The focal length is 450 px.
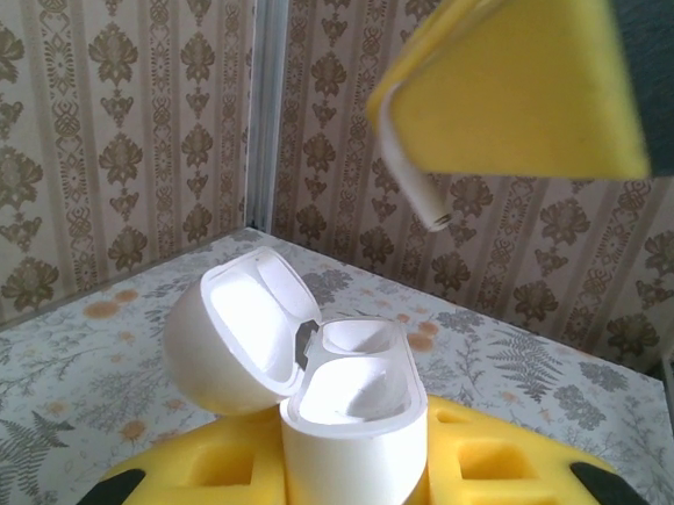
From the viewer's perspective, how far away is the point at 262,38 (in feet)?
2.53

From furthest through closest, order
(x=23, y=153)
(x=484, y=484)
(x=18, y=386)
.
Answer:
(x=23, y=153) > (x=18, y=386) > (x=484, y=484)

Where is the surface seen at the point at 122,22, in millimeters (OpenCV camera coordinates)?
(-268, -288, 567)

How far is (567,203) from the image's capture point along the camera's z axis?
63.8 cm

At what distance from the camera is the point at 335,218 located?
2.783 feet

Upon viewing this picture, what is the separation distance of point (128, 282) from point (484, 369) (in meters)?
0.50

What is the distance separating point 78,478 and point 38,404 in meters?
0.10

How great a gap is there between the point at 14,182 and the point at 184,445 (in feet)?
1.90

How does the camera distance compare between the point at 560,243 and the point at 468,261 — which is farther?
the point at 468,261

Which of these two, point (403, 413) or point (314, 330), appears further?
point (314, 330)

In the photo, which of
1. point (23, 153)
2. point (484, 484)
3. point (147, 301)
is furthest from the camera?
point (147, 301)

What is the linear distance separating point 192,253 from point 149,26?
0.34 meters

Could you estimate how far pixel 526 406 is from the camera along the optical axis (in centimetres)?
51.5

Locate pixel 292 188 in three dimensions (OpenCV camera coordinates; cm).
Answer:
(-8.6, -12.4, 87.8)

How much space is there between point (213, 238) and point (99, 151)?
0.868 ft

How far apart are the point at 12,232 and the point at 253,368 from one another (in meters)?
0.60

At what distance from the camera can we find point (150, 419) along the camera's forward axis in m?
0.43

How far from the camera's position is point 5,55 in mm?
473

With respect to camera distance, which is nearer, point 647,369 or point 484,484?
point 484,484

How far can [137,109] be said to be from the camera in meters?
0.63

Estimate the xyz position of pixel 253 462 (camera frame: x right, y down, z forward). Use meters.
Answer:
(-0.011, 0.029, 0.063)

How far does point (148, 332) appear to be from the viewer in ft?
1.80

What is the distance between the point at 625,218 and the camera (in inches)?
23.88
